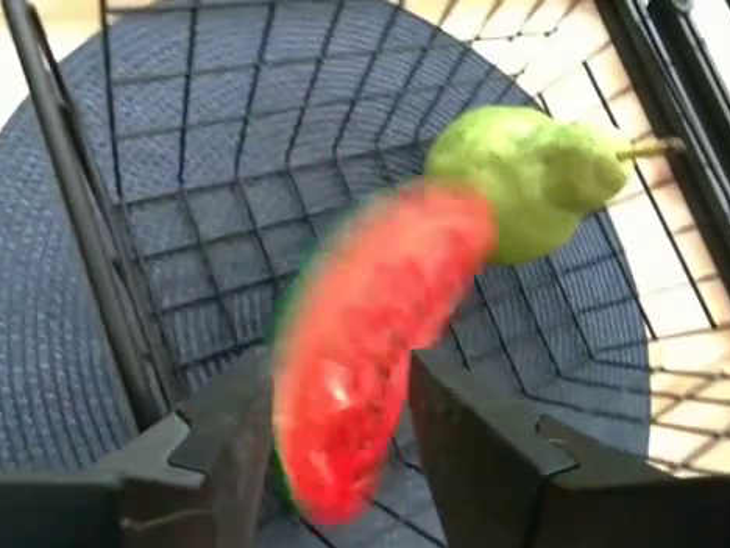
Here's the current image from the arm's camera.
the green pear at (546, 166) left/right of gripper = Right.
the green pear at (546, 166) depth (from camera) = 221 mm.
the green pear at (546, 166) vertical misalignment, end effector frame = Up 29 mm.
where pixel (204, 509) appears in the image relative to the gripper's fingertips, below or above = Below.
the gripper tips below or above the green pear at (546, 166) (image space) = Below.
